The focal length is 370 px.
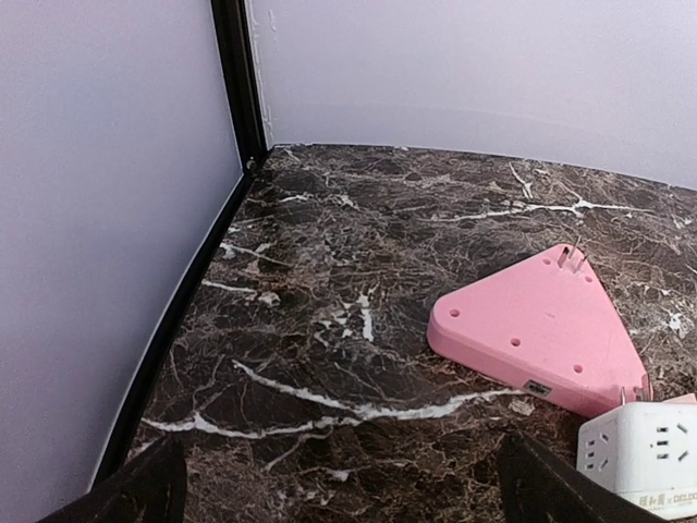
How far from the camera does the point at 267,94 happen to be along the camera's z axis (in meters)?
0.43

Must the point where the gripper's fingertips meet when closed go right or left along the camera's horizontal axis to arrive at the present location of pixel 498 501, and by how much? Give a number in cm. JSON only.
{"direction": "right", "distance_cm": 8.2}

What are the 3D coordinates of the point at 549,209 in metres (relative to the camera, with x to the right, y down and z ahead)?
(0.208, -0.053, 0.328)

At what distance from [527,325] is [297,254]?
180mm

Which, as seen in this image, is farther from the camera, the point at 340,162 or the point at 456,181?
the point at 340,162

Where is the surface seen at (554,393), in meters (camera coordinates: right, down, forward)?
(0.125, 0.076, 0.184)

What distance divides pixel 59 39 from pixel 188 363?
23.0 centimetres

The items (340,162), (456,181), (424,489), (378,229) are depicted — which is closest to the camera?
(424,489)

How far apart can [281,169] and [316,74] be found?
0.419ft

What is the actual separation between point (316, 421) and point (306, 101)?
37.2 cm

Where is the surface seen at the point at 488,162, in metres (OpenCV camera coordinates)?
(0.170, -0.114, 0.393)

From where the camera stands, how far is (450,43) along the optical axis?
1.163 feet

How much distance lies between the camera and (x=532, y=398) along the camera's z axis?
0.20 m

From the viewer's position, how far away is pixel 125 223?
9.94 inches

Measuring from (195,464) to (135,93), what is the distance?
27.0 centimetres

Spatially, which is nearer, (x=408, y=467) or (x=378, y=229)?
(x=408, y=467)

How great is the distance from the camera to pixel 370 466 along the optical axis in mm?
179

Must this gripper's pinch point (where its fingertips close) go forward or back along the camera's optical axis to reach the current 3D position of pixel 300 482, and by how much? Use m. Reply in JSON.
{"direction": "forward", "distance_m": 0.082}

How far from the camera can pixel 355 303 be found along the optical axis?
26.0 centimetres

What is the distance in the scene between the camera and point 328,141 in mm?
466

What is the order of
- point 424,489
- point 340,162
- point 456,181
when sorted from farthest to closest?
point 340,162, point 456,181, point 424,489

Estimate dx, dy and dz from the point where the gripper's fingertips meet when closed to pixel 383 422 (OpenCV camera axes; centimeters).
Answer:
(2.3, 3.6, 10.5)

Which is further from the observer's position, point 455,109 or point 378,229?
point 455,109

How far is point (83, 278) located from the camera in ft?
0.68

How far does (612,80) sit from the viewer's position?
33.3cm

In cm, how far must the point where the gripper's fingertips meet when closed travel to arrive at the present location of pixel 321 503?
10.2

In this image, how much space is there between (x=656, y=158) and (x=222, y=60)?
1.942 ft
